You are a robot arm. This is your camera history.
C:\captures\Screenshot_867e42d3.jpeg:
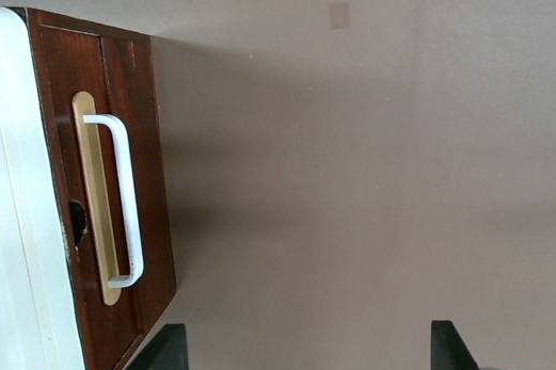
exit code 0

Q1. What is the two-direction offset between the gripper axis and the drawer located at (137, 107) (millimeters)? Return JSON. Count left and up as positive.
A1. {"left_mm": 215, "up_mm": 79}

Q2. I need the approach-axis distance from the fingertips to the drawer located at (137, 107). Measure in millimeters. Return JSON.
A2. {"answer_mm": 327}

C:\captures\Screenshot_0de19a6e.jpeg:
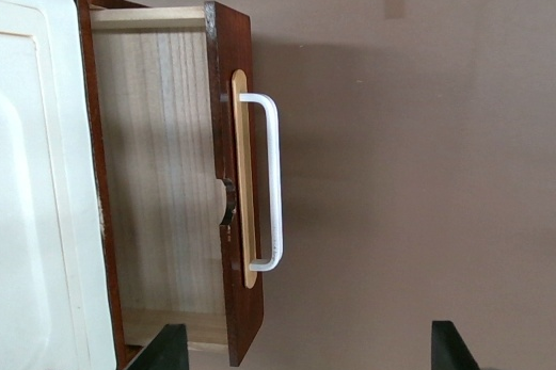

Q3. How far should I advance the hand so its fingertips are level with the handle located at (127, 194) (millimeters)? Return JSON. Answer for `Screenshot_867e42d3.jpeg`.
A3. {"answer_mm": 246}

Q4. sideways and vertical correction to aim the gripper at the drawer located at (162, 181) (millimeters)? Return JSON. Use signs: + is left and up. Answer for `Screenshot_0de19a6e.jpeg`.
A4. {"left_mm": 161, "up_mm": 5}

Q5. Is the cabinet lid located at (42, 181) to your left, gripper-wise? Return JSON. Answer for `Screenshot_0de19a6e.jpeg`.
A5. {"answer": true}

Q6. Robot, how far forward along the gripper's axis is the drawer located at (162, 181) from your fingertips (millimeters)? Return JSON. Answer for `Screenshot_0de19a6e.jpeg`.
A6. {"answer_mm": 256}

